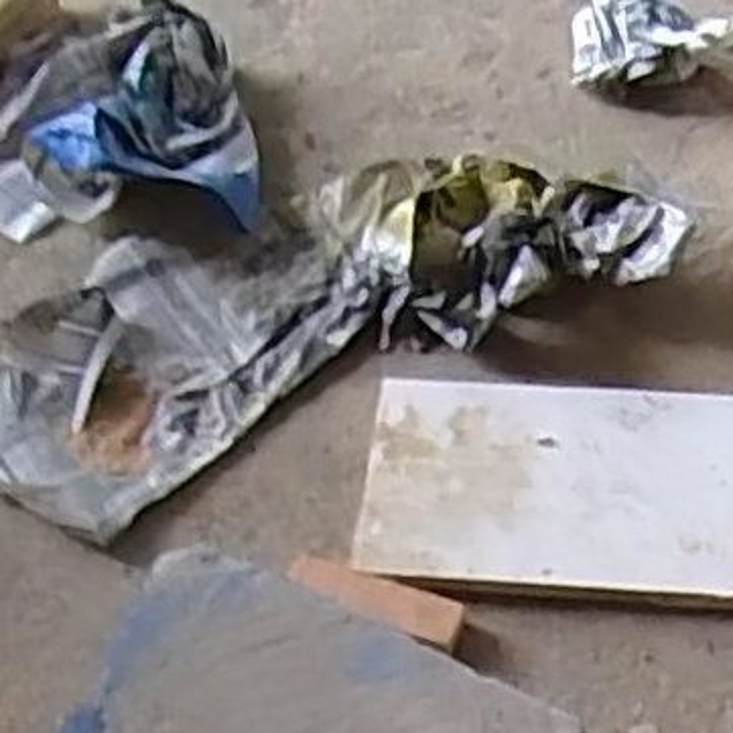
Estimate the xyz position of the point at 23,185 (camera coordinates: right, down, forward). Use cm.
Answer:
(-22.8, -11.7, 87.4)

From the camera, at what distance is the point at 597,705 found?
24.21 inches

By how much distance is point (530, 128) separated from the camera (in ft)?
2.953

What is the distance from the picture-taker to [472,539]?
0.669 metres

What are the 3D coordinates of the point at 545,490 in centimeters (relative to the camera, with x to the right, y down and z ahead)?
(10.2, 7.1, 68.5)

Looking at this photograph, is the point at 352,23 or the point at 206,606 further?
the point at 352,23

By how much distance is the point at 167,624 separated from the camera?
0.587 meters

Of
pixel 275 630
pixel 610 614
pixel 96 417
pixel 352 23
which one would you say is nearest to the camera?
pixel 275 630

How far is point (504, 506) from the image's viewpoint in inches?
26.84

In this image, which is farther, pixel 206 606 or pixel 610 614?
pixel 610 614

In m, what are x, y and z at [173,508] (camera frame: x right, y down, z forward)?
(-0.111, 0.084, 0.715)

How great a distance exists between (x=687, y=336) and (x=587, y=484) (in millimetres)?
143

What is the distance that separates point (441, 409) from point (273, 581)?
17.9 cm

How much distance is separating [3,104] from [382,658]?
1.742 ft

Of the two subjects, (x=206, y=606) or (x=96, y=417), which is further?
(x=96, y=417)

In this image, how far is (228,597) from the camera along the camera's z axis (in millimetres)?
591

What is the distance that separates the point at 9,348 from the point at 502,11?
0.463 m

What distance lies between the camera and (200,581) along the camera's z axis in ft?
1.969

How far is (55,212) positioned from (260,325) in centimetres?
17.2

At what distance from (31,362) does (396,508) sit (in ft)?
0.825

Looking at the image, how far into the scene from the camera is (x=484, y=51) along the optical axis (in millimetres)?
953

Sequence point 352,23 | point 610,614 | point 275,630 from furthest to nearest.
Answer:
1. point 352,23
2. point 610,614
3. point 275,630

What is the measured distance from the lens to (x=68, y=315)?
0.786 meters
